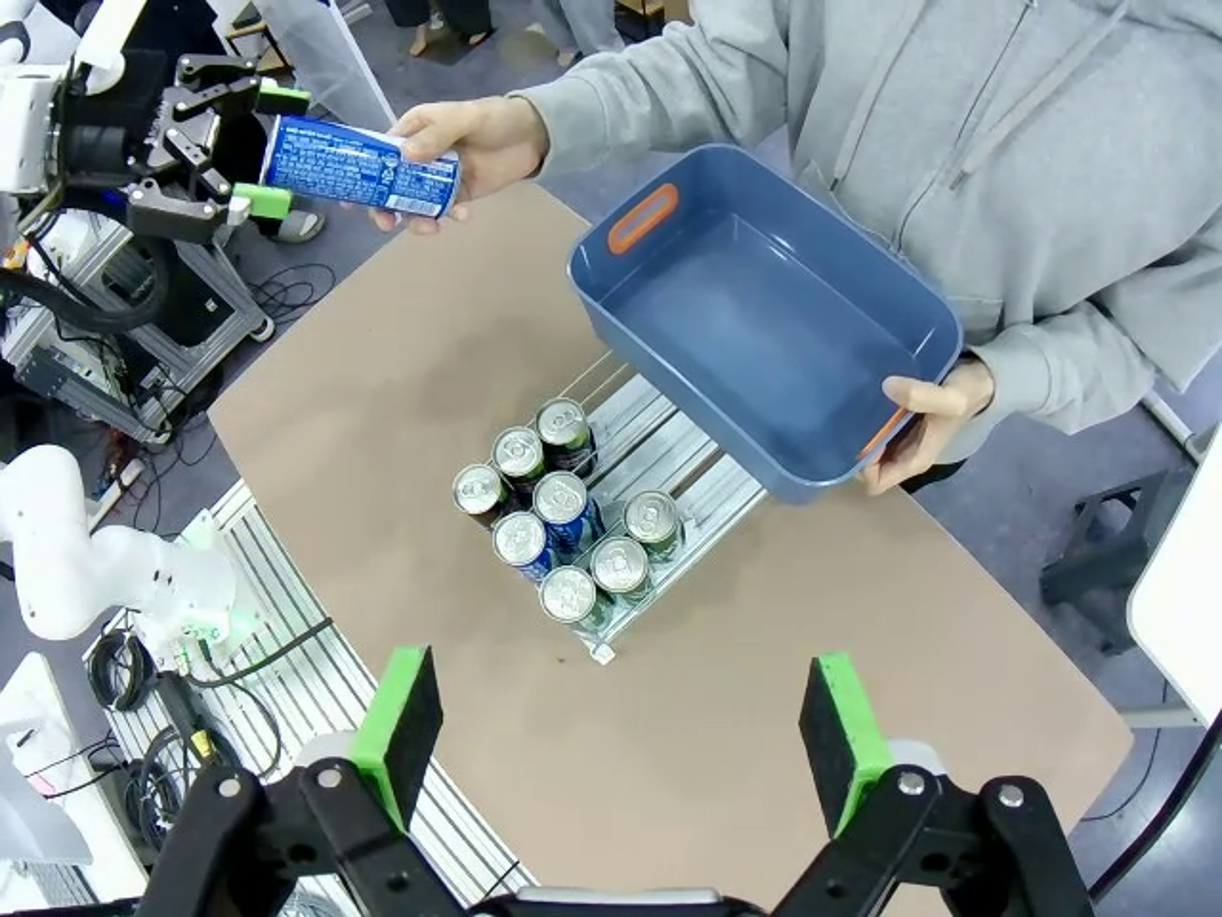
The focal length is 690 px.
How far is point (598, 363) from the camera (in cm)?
84.2
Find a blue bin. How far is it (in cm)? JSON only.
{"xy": [760, 314], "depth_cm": 58.7}
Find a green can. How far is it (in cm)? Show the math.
Location: (617, 562)
Endpoints: (614, 537), (625, 601)
Span in pixels = sqrt((625 - 614)^2 + (601 - 537)^2) = 65 px
Actual span ≈ 5.9 cm
Depth = focal length * actual span / span in pixels = 690 * 5.9 / 65 = 62.6 cm
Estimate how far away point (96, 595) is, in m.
0.667
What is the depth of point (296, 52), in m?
1.927
